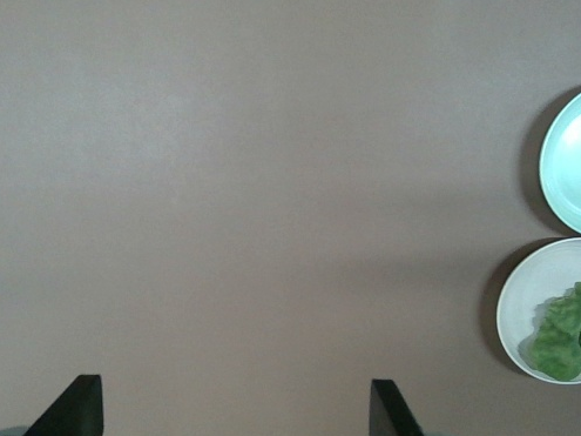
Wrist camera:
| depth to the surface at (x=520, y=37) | 0.58 meters |
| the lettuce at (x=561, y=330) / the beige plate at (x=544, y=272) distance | 0.08 meters |
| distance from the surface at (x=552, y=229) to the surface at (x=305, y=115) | 0.36 meters |
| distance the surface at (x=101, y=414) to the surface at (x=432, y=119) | 0.54 meters |
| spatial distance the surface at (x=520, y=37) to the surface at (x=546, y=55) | 0.04 meters |
